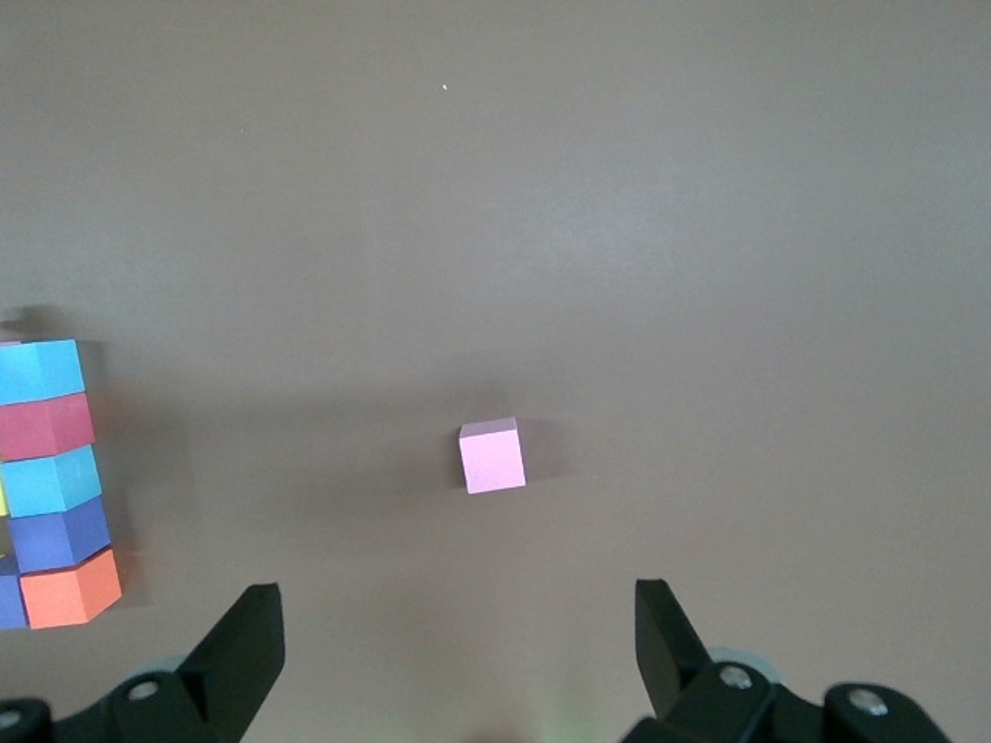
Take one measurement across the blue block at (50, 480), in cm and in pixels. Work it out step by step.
Real span ≈ 5.9 cm
Edges: (46, 457), (57, 512)
Span in the image = √((57 - 46)² + (512 - 457)²) = 56 px
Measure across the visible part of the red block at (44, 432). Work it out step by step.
Real span ≈ 5.8 cm
Edges: (39, 401), (48, 456)
Span in the image = √((48 - 39)² + (456 - 401)²) = 56 px
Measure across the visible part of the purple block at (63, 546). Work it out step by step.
Real span ≈ 5.7 cm
Edges: (55, 514), (68, 565)
Span in the image = √((68 - 55)² + (565 - 514)²) = 53 px
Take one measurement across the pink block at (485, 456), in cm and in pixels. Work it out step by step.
Real span ≈ 6.0 cm
Edges: (463, 460), (521, 450)
Span in the image = √((521 - 463)² + (460 - 450)²) = 59 px
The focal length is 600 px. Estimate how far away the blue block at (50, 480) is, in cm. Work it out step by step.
Distance = focal length · real span / span in the image = 600 · 5.9 / 56 = 63.2 cm
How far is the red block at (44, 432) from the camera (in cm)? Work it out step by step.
Distance = focal length · real span / span in the image = 600 · 5.8 / 56 = 62.1 cm
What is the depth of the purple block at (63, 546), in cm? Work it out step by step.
Distance = focal length · real span / span in the image = 600 · 5.7 / 53 = 64.5 cm
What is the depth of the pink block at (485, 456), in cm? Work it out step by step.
Distance = focal length · real span / span in the image = 600 · 6.0 / 59 = 61.0 cm
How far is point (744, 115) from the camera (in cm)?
61.8
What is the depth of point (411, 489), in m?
0.68
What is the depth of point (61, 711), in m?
0.72
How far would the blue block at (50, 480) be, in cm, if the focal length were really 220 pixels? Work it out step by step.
Distance = focal length · real span / span in the image = 220 · 5.9 / 56 = 23.2 cm
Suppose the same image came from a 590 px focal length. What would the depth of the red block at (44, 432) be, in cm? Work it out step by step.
Distance = focal length · real span / span in the image = 590 · 5.8 / 56 = 61.1 cm
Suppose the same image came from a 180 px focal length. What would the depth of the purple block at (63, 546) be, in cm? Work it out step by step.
Distance = focal length · real span / span in the image = 180 · 5.7 / 53 = 19.4 cm
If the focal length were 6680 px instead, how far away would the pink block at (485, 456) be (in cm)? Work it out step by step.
Distance = focal length · real span / span in the image = 6680 · 6.0 / 59 = 679.3 cm
